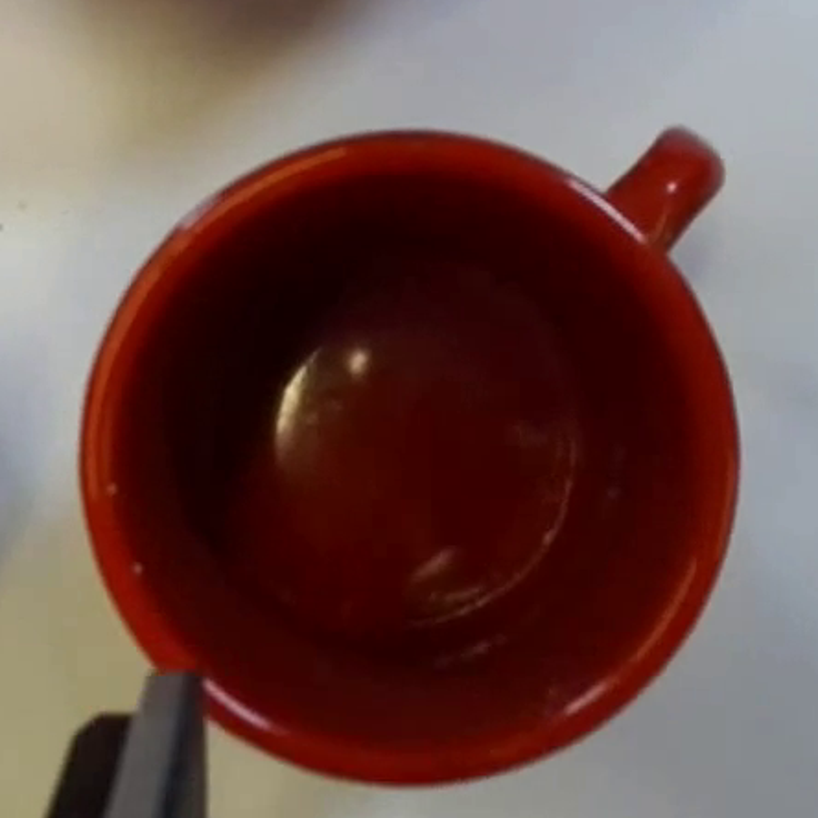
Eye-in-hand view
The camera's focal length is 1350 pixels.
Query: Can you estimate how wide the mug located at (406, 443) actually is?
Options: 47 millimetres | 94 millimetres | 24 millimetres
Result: 94 millimetres
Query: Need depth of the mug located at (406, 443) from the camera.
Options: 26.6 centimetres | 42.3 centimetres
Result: 26.6 centimetres
